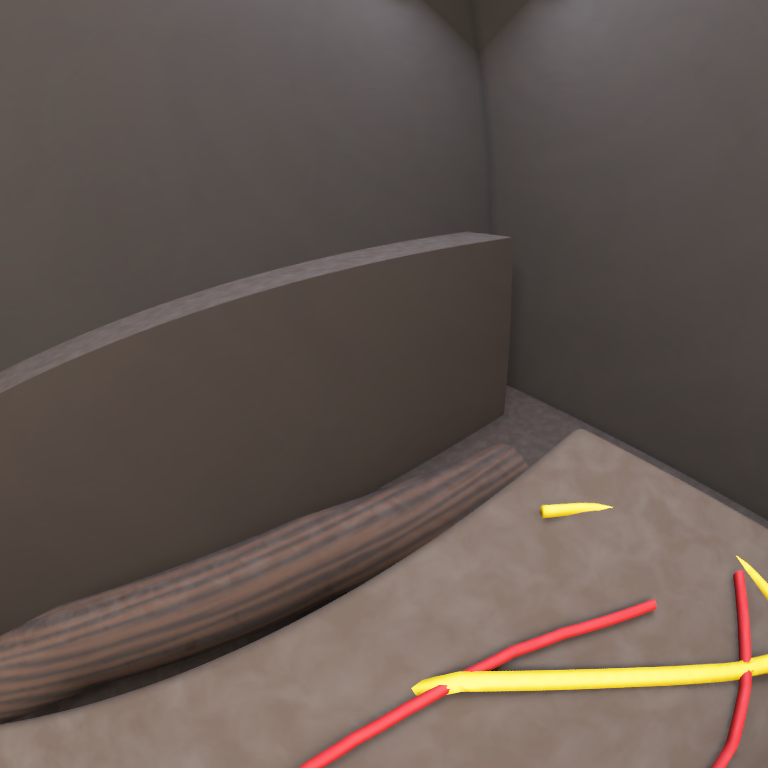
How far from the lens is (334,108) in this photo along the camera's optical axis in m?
1.127

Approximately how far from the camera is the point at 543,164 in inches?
55.00

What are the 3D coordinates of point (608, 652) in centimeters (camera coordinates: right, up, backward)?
(20.1, -24.1, -23.4)

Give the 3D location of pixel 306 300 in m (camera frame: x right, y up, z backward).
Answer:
(-0.221, 0.239, -1.043)

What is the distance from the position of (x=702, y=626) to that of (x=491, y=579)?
0.780 feet

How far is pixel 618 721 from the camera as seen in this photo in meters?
0.175

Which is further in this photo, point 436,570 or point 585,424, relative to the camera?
point 585,424

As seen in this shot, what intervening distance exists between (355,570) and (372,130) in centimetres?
152.9

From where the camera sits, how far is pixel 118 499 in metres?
0.887

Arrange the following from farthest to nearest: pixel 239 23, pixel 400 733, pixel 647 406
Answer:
pixel 647 406 > pixel 239 23 > pixel 400 733

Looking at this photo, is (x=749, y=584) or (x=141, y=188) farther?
(x=141, y=188)

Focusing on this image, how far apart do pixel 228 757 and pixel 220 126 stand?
143.5 centimetres

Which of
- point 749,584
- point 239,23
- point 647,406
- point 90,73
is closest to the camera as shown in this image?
point 749,584

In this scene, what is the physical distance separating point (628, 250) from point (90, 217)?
1940mm

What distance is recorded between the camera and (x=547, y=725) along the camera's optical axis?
0.629ft

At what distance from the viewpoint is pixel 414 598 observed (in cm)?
32.4

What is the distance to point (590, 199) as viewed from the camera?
129.2 centimetres

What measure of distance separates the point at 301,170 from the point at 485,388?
47.83 inches

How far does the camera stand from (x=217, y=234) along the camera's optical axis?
43.18 inches

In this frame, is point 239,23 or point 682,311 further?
point 682,311

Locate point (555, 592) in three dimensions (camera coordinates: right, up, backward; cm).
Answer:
(16.8, -20.5, -30.4)

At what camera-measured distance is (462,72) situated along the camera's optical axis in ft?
4.376

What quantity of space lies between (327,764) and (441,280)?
4.373ft
